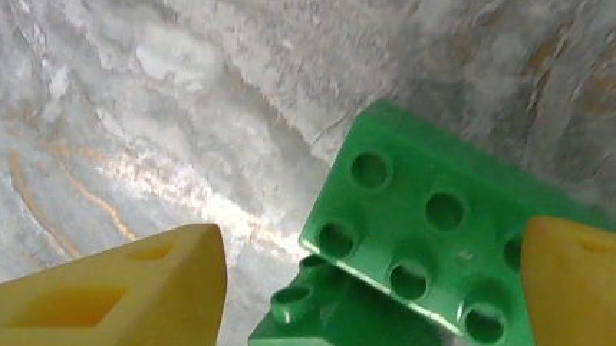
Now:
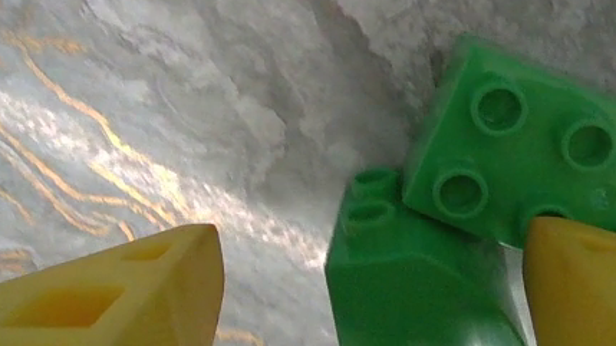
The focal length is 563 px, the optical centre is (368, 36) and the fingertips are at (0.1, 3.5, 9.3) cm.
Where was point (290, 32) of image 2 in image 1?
[248, 140]
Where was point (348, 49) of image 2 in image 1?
[294, 154]
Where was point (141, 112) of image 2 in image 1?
[140, 206]
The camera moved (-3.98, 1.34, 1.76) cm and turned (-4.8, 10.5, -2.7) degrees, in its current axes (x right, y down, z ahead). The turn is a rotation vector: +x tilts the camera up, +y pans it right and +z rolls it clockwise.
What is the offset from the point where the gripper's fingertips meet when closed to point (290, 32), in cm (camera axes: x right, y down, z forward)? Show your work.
Match in image 1: (248, 140)
Lens distortion: small
With the camera's turn undone = (248, 140) rotated by (4.8, -10.5, 2.7) degrees = (133, 88)
Disparity in x = 133 - 290 = -157 px
Pixels from centre = 133 - 368 = -235 px
Depth = (focal length * move right - pixels from centre * move ahead) / disparity = (563 * (-3.98) - (-235) * 1.76) / (-157) = (-2240.74 - (-413.6)) / (-157) = -1827.14 / (-157) = 11.6 cm
Right of the camera = (x - centre x) * depth / focal length = (290 - 368) * 11.6 / 563 = -1.6 cm
Down from the camera = (y - centre y) * depth / focal length = (32 - 36) * 11.6 / 563 = -0.1 cm
From the fingertips = (right, down, depth) - fingertips = (-1.6, -0.1, 11.6) - (0.1, 3.5, 9.3) = (-1.7, -3.6, 2.3) cm
Between the fingers? no
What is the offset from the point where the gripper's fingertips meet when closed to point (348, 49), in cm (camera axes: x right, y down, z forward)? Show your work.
Match in image 1: (294, 154)
Lens distortion: small
With the camera's turn undone = (294, 154) rotated by (4.8, -10.5, 2.7) degrees = (182, 103)
Disparity in x = 182 - 348 = -166 px
Pixels from centre = 182 - 368 = -186 px
Depth = (focal length * move right - pixels from centre * move ahead) / disparity = (563 * (-3.98) - (-186) * 1.76) / (-166) = (-2240.74 - (-327.36)) / (-166) = -1913.38 / (-166) = 11.5 cm
Right of the camera = (x - centre x) * depth / focal length = (348 - 368) * 11.5 / 563 = -0.4 cm
Down from the camera = (y - centre y) * depth / focal length = (49 - 36) * 11.5 / 563 = 0.3 cm
From the fingertips = (right, down, depth) - fingertips = (-0.4, 0.3, 11.5) - (0.1, 3.5, 9.3) = (-0.5, -3.2, 2.2) cm
Between the fingers? no
